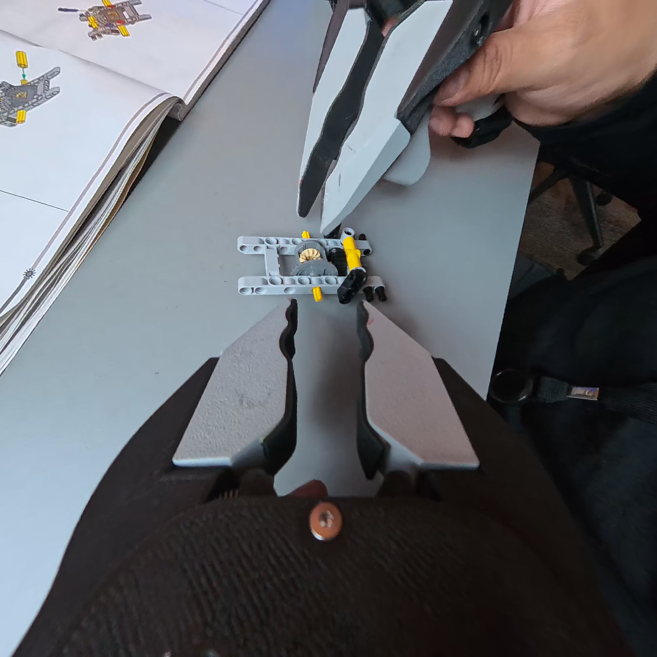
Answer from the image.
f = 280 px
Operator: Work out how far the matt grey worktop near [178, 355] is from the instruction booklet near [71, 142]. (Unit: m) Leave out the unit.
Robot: 0.154
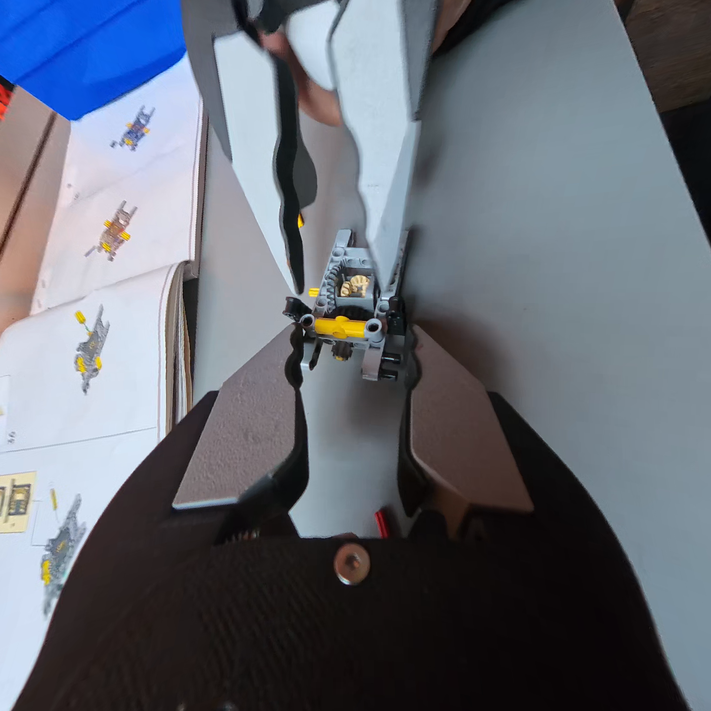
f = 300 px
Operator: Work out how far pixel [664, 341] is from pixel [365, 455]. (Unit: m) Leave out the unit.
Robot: 0.132
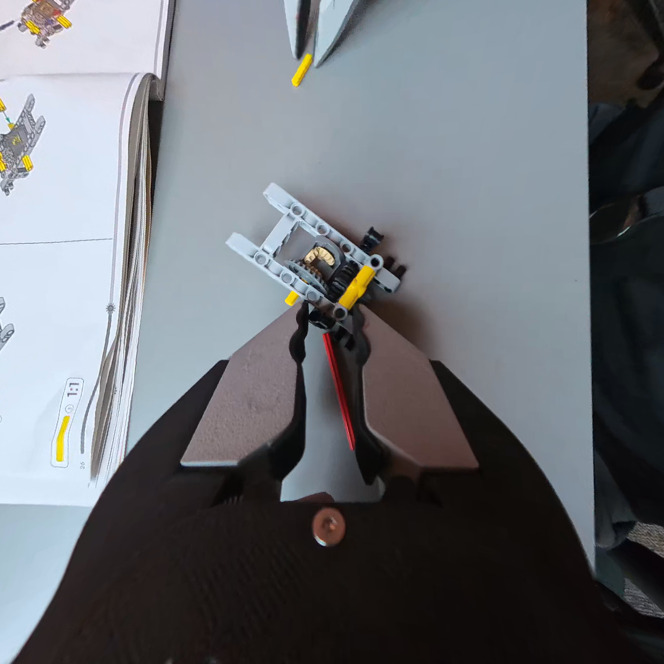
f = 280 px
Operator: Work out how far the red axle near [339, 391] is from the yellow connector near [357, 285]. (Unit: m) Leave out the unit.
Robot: 0.057
